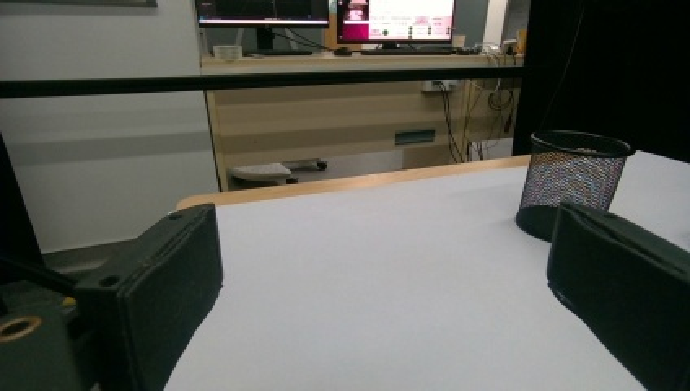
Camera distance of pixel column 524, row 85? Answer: Roughly 148.2 centimeters.
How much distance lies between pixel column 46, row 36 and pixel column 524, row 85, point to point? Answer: Just about 173.1 centimeters.
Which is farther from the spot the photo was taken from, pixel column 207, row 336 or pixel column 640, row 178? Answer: Pixel column 640, row 178, it's more distant.
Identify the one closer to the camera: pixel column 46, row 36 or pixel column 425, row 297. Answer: Looks like pixel column 425, row 297.
